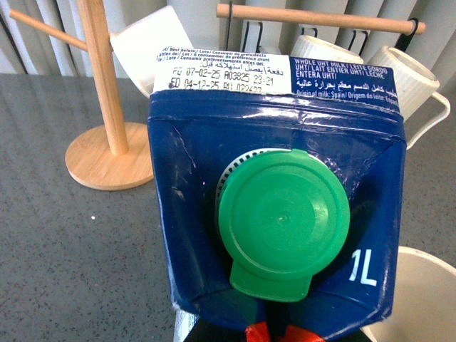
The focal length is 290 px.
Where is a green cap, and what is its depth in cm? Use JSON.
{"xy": [283, 210], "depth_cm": 6.6}
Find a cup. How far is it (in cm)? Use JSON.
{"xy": [417, 83], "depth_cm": 28.6}
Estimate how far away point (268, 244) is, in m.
0.066
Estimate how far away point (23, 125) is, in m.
0.401
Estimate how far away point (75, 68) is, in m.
0.516
